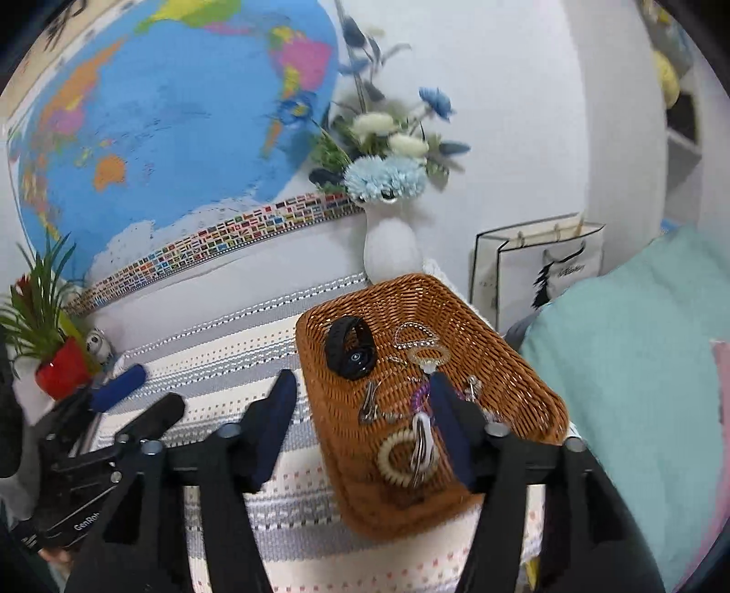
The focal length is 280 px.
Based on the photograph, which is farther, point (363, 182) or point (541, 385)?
point (363, 182)

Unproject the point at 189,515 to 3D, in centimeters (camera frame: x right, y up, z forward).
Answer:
(-19.2, -23.3, 19.7)

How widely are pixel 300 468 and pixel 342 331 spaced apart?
0.152 metres

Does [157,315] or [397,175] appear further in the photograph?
[157,315]

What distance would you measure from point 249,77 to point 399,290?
16.37 inches

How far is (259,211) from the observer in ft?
1.428

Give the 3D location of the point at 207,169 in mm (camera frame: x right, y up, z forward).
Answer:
(-259, 222, 375)

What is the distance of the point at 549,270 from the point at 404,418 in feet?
1.483

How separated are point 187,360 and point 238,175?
332 millimetres

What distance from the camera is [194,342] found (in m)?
0.452

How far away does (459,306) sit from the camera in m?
0.309

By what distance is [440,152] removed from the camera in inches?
16.64

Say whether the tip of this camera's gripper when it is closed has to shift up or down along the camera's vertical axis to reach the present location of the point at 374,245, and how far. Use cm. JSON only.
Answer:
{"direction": "up", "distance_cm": 12.1}

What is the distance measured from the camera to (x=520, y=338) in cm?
45.0

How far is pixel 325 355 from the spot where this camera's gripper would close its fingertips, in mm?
199

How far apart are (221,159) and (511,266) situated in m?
0.535

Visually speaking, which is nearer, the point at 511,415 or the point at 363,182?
the point at 511,415

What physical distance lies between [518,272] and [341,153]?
0.373m

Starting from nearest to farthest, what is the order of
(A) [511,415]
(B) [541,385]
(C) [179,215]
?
1. (B) [541,385]
2. (A) [511,415]
3. (C) [179,215]

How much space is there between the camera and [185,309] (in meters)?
0.493

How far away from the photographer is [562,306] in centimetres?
29.3

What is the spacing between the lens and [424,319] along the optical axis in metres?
0.373

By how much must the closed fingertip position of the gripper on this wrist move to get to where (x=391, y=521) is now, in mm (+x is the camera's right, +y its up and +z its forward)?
(17, -104, 11)

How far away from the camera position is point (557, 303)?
0.299 meters

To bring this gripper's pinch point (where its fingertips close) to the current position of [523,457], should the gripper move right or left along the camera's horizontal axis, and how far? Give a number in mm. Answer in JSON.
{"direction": "right", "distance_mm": 43}

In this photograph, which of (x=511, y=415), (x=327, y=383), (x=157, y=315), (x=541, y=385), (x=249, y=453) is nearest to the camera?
(x=249, y=453)

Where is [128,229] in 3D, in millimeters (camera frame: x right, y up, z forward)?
(-449, 142, 381)
